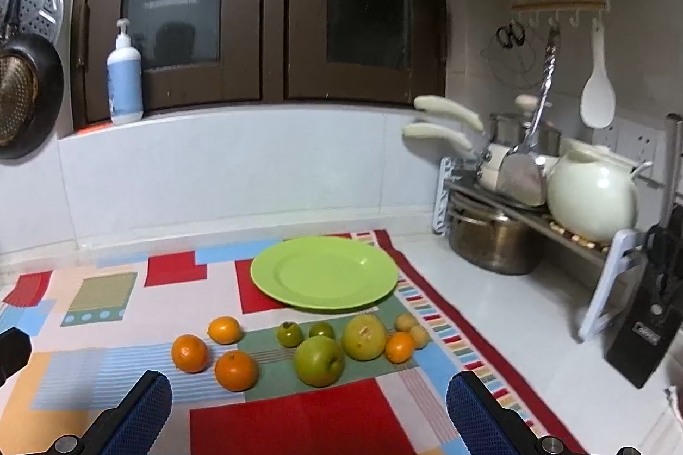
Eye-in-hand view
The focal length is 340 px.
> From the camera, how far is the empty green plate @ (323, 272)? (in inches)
The depth is 20.6 in.
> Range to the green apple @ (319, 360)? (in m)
I'd estimate 0.304 m.
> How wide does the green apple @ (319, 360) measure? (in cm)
Something like 4.8 cm.
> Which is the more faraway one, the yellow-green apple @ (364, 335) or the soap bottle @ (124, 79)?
The soap bottle, by depth.
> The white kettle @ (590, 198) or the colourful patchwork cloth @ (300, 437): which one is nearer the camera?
The closer one is the colourful patchwork cloth.
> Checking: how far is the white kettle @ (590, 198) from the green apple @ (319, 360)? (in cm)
It comes to 39.6 cm.
